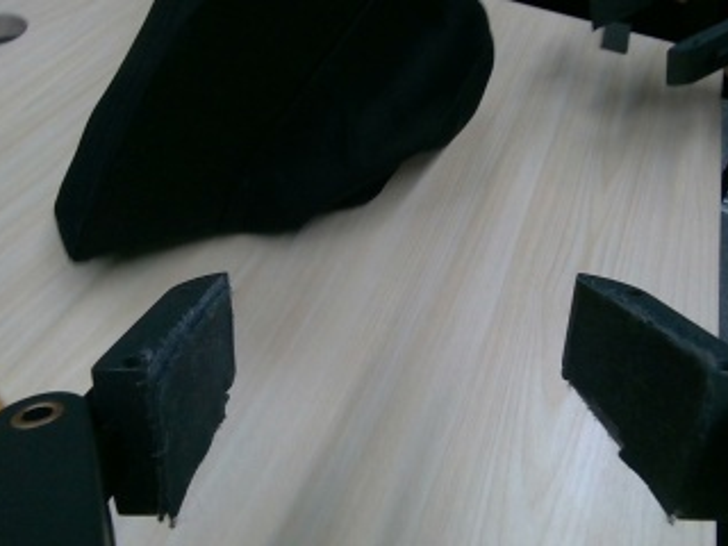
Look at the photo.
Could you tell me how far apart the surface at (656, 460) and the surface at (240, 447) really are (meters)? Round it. 0.16 m
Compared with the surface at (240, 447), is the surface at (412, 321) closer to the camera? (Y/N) N
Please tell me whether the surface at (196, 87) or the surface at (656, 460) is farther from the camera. The surface at (196, 87)
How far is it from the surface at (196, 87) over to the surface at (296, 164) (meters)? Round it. 0.06 m
